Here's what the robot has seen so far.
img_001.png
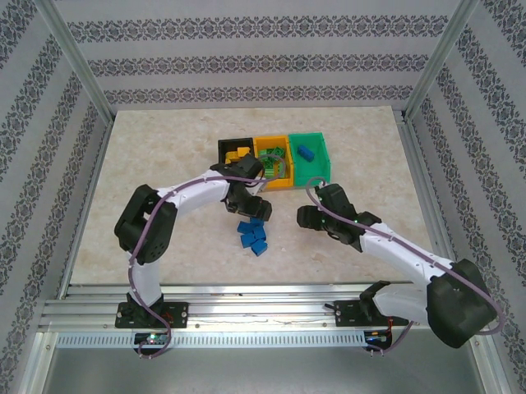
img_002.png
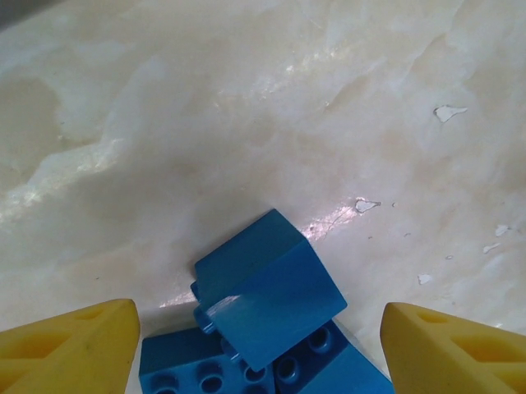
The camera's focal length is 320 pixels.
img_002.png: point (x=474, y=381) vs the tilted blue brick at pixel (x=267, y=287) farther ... tilted blue brick at pixel (x=267, y=287)
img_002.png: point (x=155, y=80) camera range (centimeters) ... 10.4
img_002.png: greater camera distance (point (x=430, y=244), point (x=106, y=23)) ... point (x=430, y=244)
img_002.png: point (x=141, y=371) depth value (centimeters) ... 11.2
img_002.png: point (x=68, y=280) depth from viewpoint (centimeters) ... 11.4
